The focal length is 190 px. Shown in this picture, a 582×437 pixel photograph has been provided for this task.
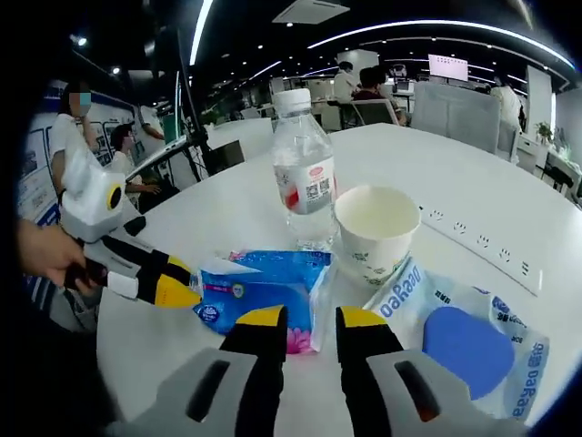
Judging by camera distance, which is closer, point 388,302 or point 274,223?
point 388,302

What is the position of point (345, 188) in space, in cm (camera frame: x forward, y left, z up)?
(35.5, -7.3, 6.3)

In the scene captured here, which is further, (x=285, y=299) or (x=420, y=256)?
(x=420, y=256)

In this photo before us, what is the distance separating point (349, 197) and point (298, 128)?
8.0 cm

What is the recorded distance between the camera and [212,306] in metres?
0.164

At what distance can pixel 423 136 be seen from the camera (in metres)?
0.638

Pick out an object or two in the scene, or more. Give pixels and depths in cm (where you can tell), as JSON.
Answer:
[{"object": "bottle", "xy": [305, 182], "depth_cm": 18.0}, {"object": "tissue pack", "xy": [259, 286], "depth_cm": 16.0}, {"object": "white power strip", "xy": [483, 241]}]

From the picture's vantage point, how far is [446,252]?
0.198 metres

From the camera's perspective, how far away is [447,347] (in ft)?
0.331

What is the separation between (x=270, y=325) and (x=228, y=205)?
33.4 centimetres

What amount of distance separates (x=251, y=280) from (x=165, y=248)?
25.2cm

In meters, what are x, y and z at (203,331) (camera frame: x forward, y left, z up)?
(0.165, 0.114, -0.121)

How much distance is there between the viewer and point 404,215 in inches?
5.90

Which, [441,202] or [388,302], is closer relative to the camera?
[388,302]

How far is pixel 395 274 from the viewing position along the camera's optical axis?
0.163m

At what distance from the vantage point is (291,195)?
19.2 cm

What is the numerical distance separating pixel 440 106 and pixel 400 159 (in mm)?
659

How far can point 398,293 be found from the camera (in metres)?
0.150
